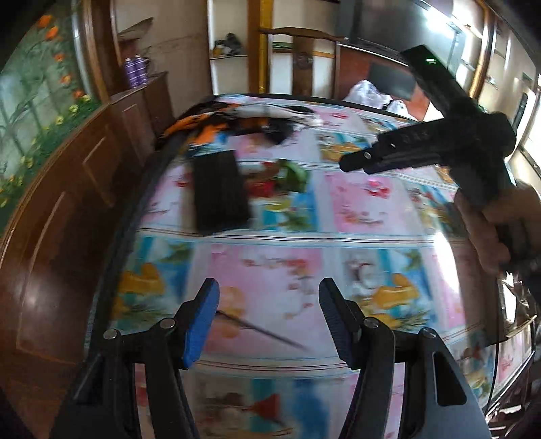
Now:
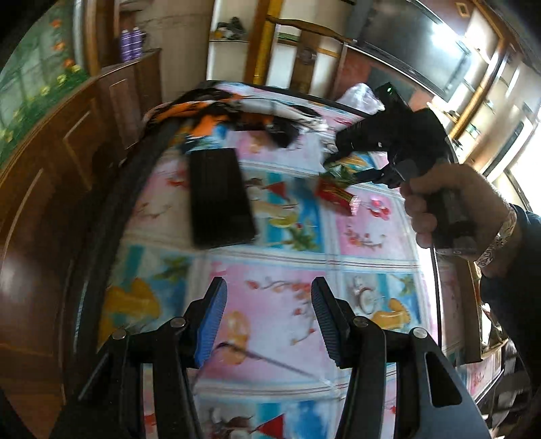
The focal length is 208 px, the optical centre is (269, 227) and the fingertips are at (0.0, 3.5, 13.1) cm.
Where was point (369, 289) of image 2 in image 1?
[369, 264]
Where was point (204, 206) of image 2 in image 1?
[206, 200]
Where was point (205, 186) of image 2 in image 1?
[207, 184]
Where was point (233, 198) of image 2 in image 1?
[231, 192]
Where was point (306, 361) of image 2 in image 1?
[302, 336]
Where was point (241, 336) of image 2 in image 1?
[237, 310]
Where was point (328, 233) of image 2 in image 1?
[324, 214]
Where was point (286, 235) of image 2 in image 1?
[281, 218]
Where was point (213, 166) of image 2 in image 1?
[214, 167]
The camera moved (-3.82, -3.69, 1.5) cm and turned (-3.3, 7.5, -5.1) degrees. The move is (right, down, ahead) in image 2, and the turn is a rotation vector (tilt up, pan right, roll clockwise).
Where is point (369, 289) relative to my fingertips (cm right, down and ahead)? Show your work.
Same point in image 1: (369, 264)
Lens distortion: too large to triangulate
Estimated depth ~ 22.8 cm
Right of the camera ~ 12.4 cm
Down from the camera ~ 7.7 cm
Offset = (right, down, depth) - fingertips = (12.4, 7.7, 22.8) - (0.0, 3.5, 13.1) = (12.4, 4.2, 9.7) cm
Is that point where the fingertips would close? no
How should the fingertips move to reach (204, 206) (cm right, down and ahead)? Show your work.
Same point in image 1: (206, 200)
Lens distortion: small
Corrected for the turn = (206, 200) rotated by (3.3, -7.5, 5.1) degrees = (177, 179)
Disparity in x = 177 - 204 = -27 px
Pixels from centre = 177 - 269 = -92 px
Depth = (focal length * move right - pixels from centre * move ahead) / disparity = (208 * (-3.82) - (-92) * 1.5) / (-27) = (-794.56 - (-138)) / (-27) = -656.56 / (-27) = 24.3 cm
Right of the camera ~ -7.8 cm
Down from the camera ~ -2.5 cm
Offset = (right, down, depth) - fingertips = (-7.8, -2.5, 24.3) - (0.0, 3.5, 13.1) = (-7.8, -6.0, 11.2) cm
Is that point where the fingertips would close? no
